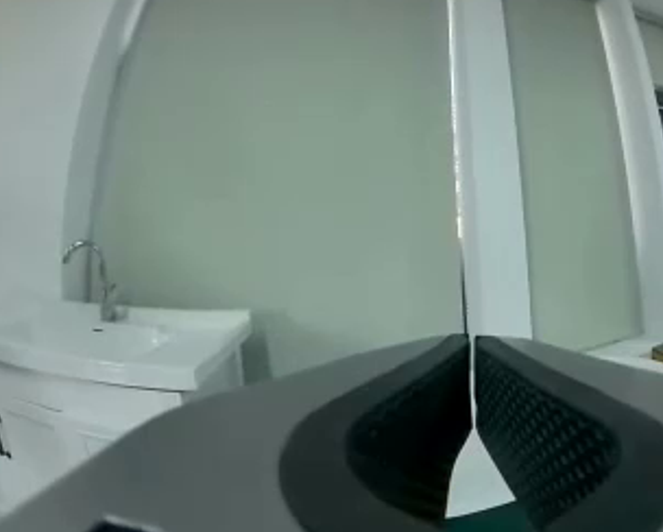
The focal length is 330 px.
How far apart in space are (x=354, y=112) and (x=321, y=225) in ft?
1.621

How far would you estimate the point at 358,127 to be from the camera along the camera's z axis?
1326 millimetres

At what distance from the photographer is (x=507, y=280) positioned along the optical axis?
1.180 meters

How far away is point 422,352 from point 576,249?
1.639m

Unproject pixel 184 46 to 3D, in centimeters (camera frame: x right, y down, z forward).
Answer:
(-74.1, -91.0, 135.2)

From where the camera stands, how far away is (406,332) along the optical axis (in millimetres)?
1381

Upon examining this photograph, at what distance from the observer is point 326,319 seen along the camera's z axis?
1390mm

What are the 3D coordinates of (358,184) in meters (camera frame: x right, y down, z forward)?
(0.100, -0.328, 1.344)

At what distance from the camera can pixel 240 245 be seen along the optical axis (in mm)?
1388

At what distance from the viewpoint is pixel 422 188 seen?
1.335 m

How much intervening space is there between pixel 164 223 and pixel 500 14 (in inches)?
69.31

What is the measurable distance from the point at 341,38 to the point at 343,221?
2.718 ft

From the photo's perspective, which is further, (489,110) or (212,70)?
(212,70)

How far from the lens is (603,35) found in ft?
3.878

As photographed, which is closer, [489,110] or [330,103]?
[489,110]

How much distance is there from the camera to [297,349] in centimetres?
140.3

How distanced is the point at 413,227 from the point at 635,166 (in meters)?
1.298

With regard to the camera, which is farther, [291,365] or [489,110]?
[291,365]

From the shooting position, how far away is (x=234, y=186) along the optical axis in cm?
137.3

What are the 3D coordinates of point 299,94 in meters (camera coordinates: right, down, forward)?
(-0.172, -0.700, 1.330)

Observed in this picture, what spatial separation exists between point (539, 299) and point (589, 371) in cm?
152.7
